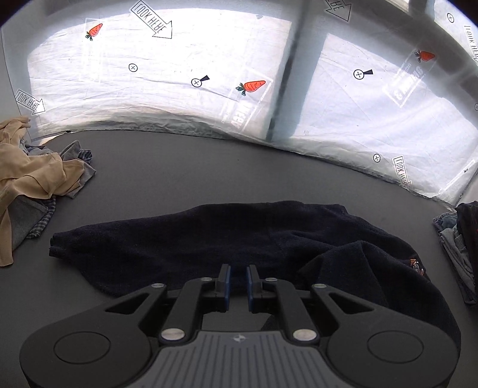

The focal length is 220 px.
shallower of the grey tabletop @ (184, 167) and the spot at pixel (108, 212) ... spot at pixel (108, 212)
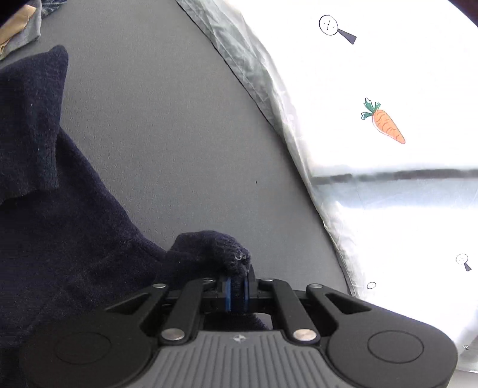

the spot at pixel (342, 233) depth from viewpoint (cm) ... 42.0
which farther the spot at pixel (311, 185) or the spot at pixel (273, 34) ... spot at pixel (311, 185)
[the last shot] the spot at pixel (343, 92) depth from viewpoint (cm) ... 21.7
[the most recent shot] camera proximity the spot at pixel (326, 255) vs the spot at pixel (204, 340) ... spot at pixel (204, 340)
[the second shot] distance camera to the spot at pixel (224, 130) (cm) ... 29.1
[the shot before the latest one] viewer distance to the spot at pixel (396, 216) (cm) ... 52.6
